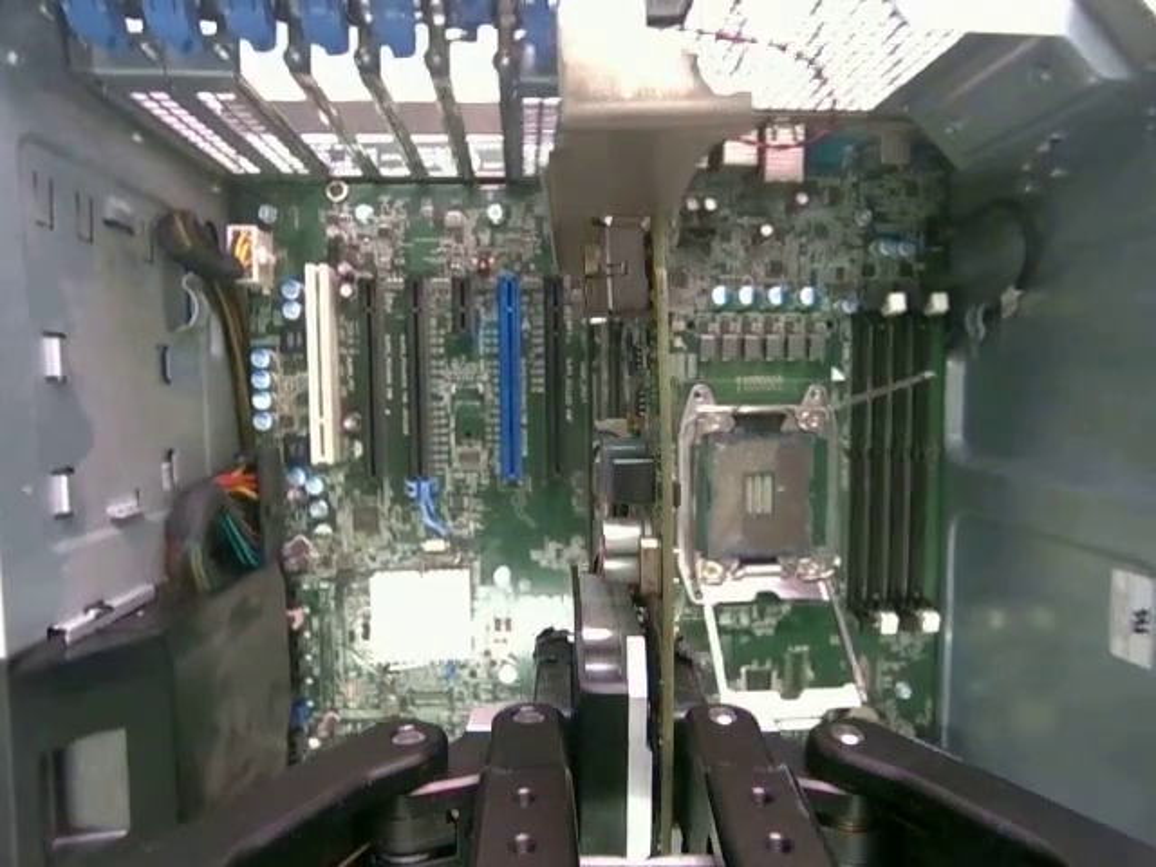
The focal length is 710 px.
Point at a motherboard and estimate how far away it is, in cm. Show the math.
Location: (427, 360)
Edge pixels: (285, 458), (942, 437)
Span in pixels = √((942 − 285)² + (458 − 437)²) = 657 px
Real span ≈ 30.6 cm
Depth = focal length × real span ÷ span in pixels = 710 × 30.6 ÷ 657 = 33.1 cm
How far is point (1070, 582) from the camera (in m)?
0.261
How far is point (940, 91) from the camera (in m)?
0.257
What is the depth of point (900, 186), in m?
0.330
